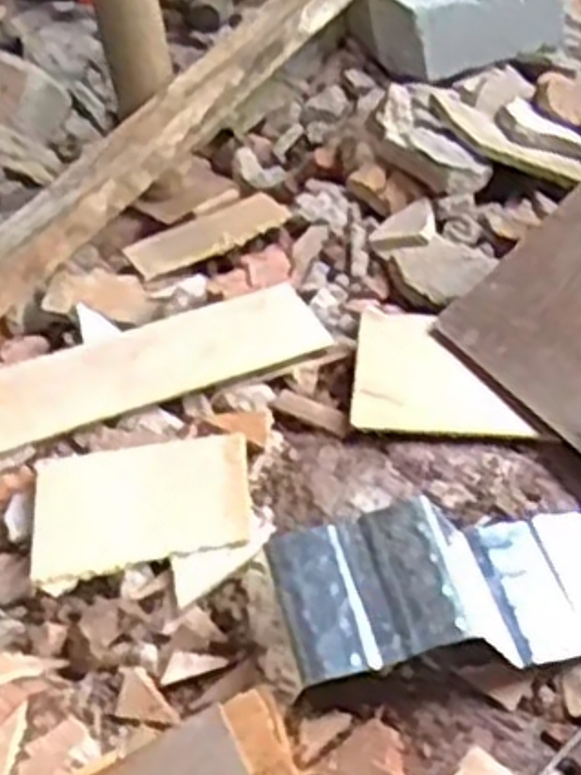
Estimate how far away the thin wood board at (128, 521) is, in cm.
95.0
